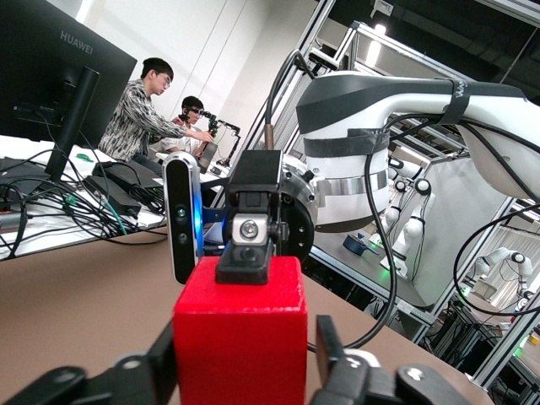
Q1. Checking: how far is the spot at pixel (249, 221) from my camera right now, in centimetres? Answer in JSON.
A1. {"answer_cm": 13.8}

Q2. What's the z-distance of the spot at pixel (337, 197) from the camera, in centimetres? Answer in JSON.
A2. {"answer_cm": 39.3}

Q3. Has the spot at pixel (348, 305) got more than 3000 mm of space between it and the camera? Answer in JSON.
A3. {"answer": false}

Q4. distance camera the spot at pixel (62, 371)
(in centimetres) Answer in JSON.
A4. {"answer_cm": 10.4}

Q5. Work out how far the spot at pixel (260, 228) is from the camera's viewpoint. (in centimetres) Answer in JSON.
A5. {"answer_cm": 13.7}

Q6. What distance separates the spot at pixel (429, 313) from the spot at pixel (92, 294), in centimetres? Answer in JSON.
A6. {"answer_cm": 176.2}

